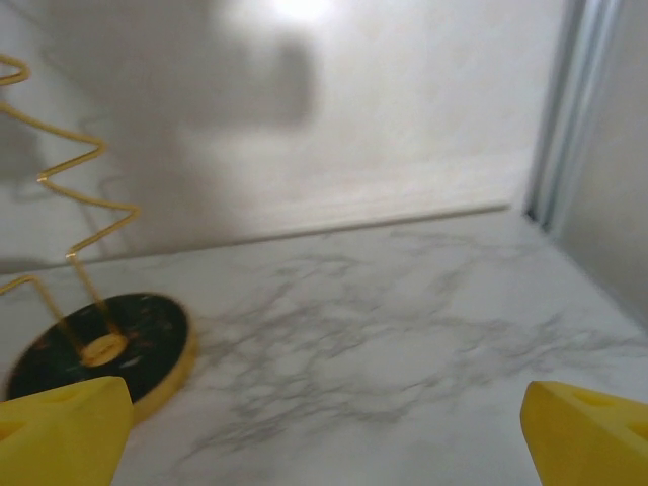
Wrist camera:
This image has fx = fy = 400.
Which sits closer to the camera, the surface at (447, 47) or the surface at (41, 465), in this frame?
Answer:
The surface at (41, 465) is closer to the camera.
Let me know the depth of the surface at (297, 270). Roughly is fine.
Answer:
Roughly 45 centimeters.
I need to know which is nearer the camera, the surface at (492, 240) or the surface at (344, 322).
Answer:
The surface at (344, 322) is closest.
